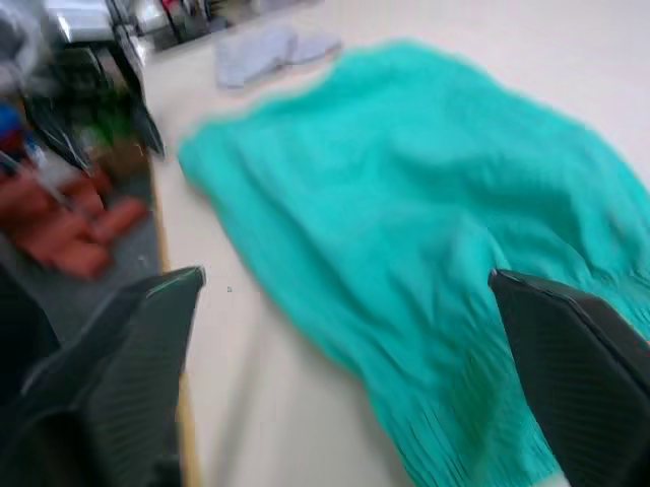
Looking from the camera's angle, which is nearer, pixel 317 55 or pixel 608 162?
pixel 608 162

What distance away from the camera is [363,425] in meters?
0.158

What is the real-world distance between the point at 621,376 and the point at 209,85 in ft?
1.717

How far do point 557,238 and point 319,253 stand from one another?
0.113 metres

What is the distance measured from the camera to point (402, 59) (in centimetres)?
35.6

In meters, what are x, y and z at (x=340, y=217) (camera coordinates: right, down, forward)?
(0.008, -0.013, 0.232)

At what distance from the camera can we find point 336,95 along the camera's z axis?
1.144 feet

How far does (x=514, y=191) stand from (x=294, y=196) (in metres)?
0.127

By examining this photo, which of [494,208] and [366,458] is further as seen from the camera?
[494,208]

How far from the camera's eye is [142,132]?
342 mm

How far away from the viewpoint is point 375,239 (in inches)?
8.22

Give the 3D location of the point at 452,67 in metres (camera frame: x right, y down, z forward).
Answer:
(0.105, -0.144, 0.330)

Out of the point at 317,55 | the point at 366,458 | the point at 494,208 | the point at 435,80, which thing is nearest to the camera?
the point at 366,458

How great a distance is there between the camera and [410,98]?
32.0 centimetres

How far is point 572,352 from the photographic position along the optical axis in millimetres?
69

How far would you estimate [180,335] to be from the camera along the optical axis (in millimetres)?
85

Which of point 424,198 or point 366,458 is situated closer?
point 366,458

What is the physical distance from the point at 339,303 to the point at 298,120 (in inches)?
7.73

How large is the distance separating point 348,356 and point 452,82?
0.243 metres

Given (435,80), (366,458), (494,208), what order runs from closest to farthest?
1. (366,458)
2. (494,208)
3. (435,80)

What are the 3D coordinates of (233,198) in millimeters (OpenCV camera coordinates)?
(-64, -29, 274)

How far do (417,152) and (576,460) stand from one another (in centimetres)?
20.4

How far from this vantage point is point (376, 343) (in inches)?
6.60
